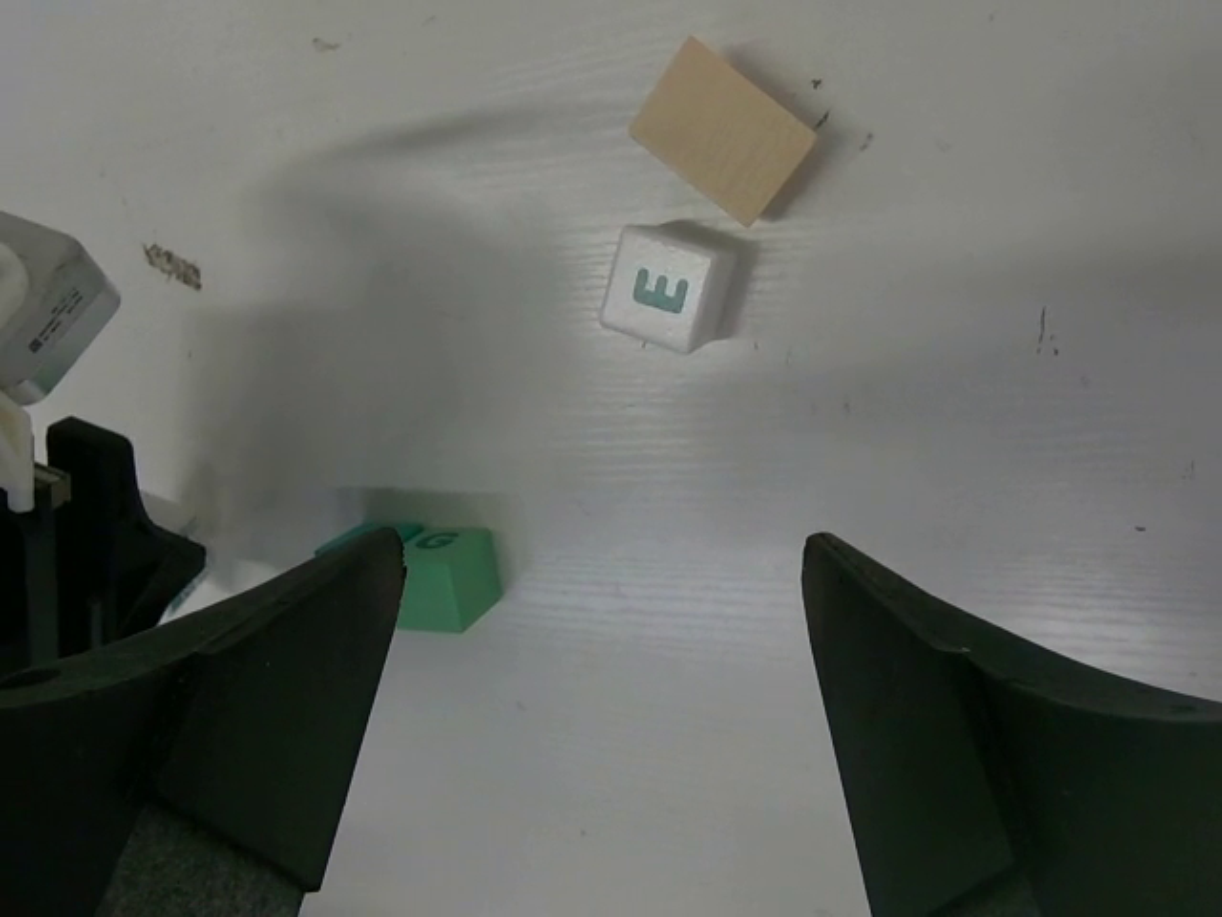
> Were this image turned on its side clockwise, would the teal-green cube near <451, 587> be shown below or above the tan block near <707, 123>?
above
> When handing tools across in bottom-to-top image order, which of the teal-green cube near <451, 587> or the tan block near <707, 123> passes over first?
the teal-green cube
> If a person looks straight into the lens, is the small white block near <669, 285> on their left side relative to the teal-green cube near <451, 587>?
yes
